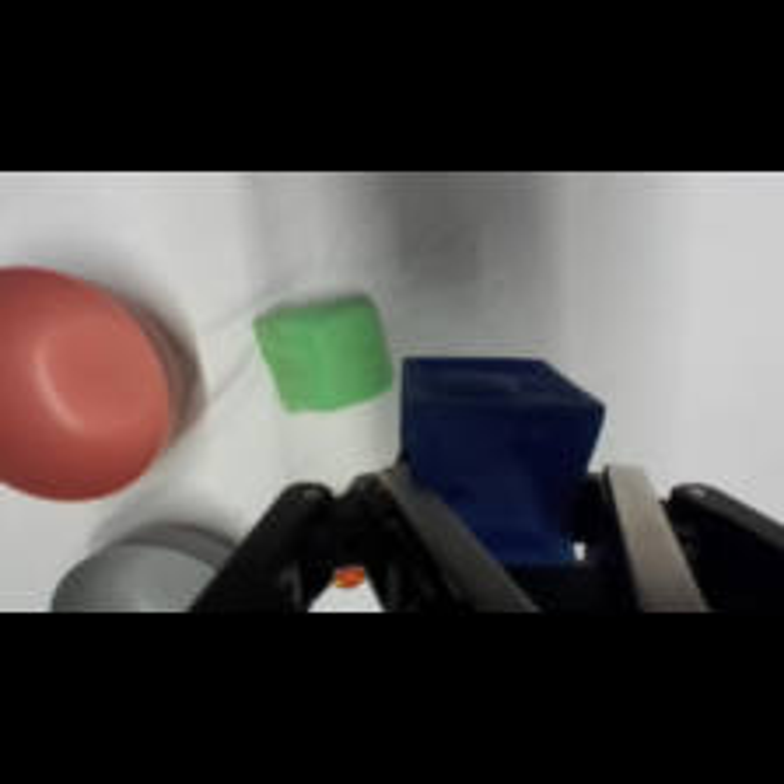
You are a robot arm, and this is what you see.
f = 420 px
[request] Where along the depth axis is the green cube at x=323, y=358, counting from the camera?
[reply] The depth is 30.7 centimeters.
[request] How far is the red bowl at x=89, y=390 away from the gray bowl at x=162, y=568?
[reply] They're about 17.7 centimeters apart.
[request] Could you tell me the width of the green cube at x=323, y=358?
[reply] Around 9.2 centimeters, I'd say.
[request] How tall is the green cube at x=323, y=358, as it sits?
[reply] Its top is 4.1 centimeters up.
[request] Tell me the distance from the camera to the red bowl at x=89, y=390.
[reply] It's 35.6 centimeters away.
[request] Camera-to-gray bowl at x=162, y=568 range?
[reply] Somewhere near 39.7 centimeters.
